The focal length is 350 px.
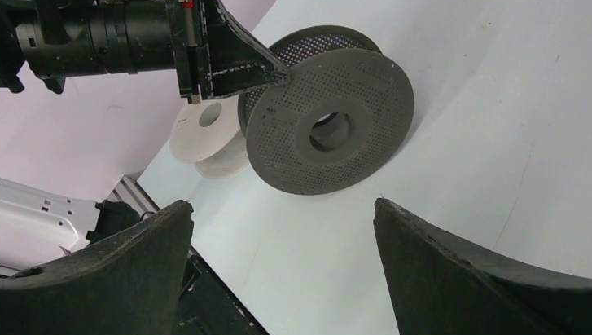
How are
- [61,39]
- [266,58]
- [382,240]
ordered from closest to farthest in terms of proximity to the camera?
[382,240] < [61,39] < [266,58]

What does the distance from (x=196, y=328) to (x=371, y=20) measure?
1.888ft

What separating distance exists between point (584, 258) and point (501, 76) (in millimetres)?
232

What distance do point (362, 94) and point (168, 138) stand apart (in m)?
0.625

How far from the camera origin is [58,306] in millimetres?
60

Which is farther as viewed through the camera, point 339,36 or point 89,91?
point 89,91

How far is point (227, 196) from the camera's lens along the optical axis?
23.49 inches

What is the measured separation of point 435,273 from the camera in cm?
9.1

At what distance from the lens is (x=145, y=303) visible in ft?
0.317

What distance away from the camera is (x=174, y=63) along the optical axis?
0.271m

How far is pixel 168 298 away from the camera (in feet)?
0.382

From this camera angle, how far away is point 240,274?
19.76 inches

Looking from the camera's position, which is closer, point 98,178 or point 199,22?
point 199,22

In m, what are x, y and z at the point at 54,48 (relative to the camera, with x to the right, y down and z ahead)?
(-0.171, -0.085, 0.240)

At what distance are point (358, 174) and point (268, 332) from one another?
0.229 meters

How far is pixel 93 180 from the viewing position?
781 millimetres

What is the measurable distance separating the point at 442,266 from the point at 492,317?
2.1cm

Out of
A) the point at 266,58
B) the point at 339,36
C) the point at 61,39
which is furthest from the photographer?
the point at 339,36

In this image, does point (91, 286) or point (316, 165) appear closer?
point (91, 286)

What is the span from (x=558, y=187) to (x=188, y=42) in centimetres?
36.8

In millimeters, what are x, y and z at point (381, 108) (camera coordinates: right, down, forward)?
(95, -66, 396)

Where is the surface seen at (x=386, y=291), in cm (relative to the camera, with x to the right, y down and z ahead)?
(9.9, 13.6, 38.7)

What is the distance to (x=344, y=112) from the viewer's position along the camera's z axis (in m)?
0.383
